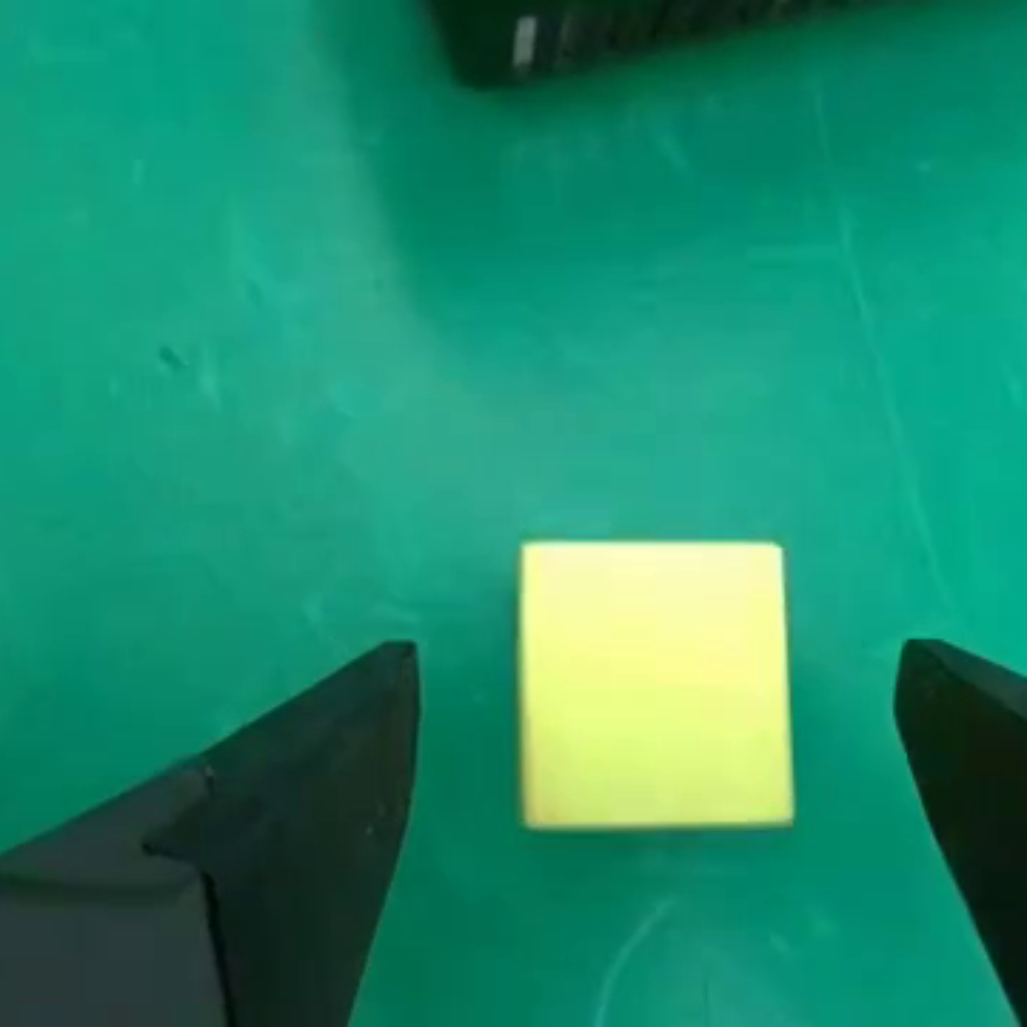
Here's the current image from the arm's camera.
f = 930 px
Query: Measure the width of the yellow cube located at (654,683) from the image. Use centimeters.
Result: My estimate is 3.2 centimetres.
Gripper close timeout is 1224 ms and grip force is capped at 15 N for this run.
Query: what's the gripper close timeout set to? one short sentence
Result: The gripper close timeout is 1224 ms.
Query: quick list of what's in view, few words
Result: Yellow cube, black gripper fingers, dark object at top
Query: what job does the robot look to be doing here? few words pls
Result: Picking up a block
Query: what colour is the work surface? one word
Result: Green
